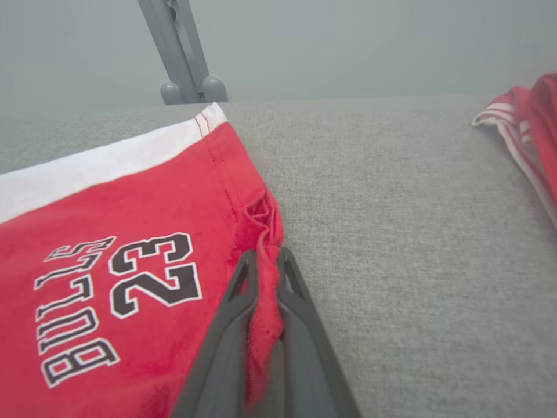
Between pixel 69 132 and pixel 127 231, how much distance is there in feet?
0.549

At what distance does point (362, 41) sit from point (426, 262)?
0.427 m

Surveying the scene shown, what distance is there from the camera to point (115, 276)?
0.107 meters

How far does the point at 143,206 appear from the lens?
13.5cm

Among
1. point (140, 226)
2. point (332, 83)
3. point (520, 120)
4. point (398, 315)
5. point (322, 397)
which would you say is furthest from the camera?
point (332, 83)

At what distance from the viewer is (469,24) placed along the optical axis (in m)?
0.407

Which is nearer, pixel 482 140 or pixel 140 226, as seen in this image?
pixel 140 226

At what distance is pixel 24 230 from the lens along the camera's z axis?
127mm

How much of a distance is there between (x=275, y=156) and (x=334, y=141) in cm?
3.8

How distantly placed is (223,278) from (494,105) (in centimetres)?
19.2

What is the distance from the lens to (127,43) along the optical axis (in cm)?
47.1

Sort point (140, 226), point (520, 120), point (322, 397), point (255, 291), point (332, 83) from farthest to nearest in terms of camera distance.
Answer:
point (332, 83), point (520, 120), point (140, 226), point (255, 291), point (322, 397)

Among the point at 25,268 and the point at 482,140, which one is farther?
the point at 482,140

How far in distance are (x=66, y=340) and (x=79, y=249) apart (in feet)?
0.133

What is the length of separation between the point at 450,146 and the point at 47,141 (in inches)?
11.42

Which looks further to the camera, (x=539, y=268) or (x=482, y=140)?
(x=482, y=140)

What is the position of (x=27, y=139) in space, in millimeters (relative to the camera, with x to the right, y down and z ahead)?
(-213, -60, 231)

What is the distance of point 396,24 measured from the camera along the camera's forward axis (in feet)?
1.378

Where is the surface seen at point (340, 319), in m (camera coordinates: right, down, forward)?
(0.023, 0.040, 0.103)

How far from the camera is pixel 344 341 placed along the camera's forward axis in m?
0.097

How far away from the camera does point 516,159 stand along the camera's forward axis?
15.1 centimetres

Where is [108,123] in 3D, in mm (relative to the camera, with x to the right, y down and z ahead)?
(-141, -71, 235)

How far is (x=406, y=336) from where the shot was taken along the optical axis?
97 millimetres
